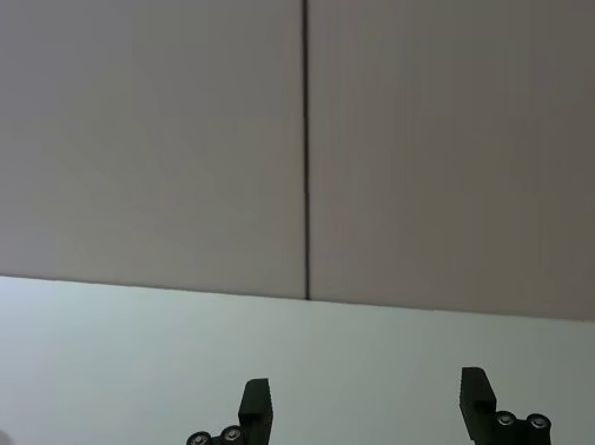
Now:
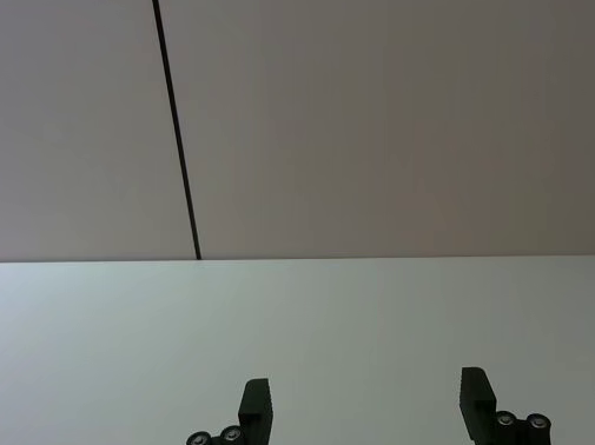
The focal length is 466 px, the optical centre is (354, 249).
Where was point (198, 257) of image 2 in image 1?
[306, 296]
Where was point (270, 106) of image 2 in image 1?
[402, 160]
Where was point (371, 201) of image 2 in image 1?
[490, 259]
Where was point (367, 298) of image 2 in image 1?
[479, 359]
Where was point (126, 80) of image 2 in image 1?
[268, 127]
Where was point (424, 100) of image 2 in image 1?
[561, 164]
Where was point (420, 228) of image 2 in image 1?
[536, 290]
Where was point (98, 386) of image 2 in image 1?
[219, 426]
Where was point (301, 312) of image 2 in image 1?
[412, 368]
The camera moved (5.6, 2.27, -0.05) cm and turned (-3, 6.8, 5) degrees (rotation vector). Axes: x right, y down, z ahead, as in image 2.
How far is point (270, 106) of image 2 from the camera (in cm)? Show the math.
Same point in image 1: (402, 160)
Lens distortion: small
With the camera's turn undone = (402, 160) rotated by (3, -6.8, -5) degrees = (338, 133)
Parallax in x = 338 - 270 = 68 px
Pixels from centre = 338 - 354 = -16 px
Depth = (focal length * move right - pixels from centre * move ahead) / parallax = (466 * 5.6 - (-16) * (-0.05)) / 68 = (2609.6 - 0.8) / 68 = 2608.8 / 68 = 38.4 cm
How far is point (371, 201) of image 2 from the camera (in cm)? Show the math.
Same point in image 1: (490, 259)
Lens distortion: small
With the camera's turn undone = (490, 259) rotated by (3, -6.8, -5) degrees = (431, 225)
Parallax in x = 431 - 371 = 60 px
Pixels from centre = 431 - 354 = 77 px
Depth = (focal length * move right - pixels from centre * move ahead) / parallax = (466 * 5.6 - 77 * (-0.05)) / 60 = (2609.6 - (-3.85)) / 60 = 2613.45 / 60 = 43.6 cm
